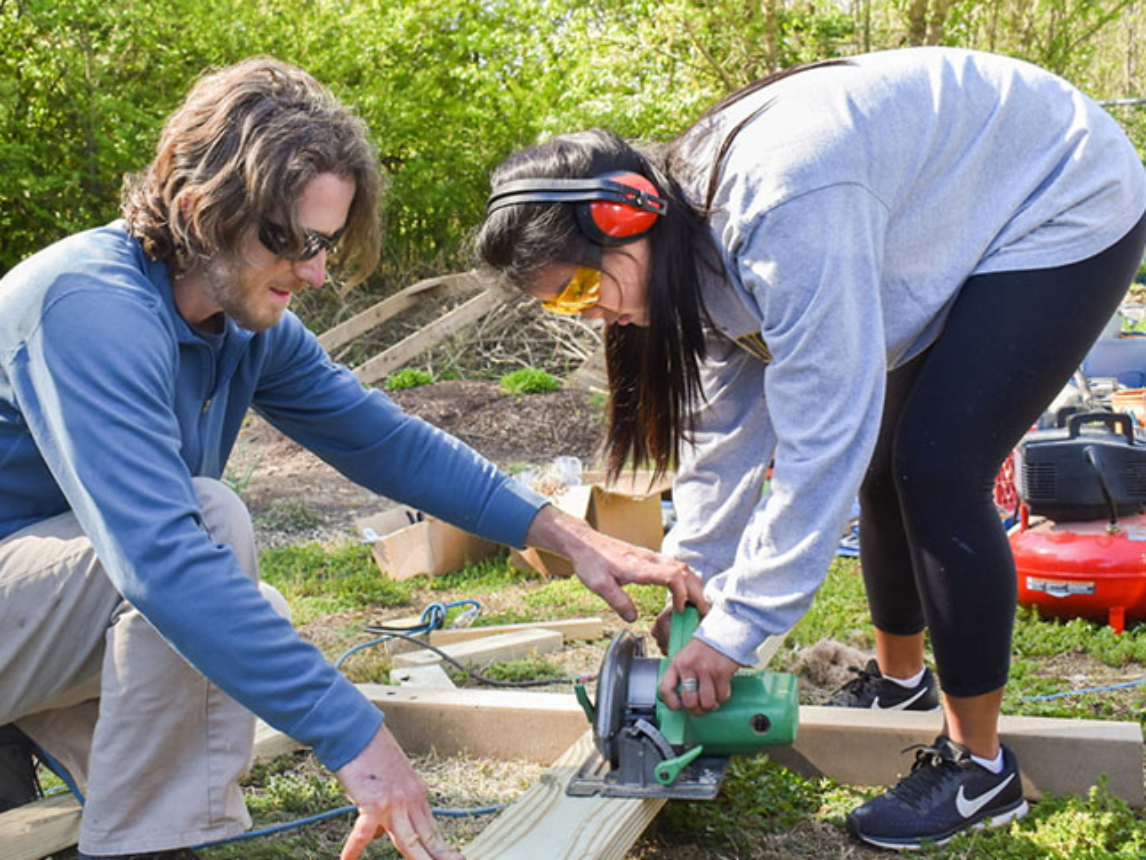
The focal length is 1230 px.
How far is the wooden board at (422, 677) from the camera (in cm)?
344.3
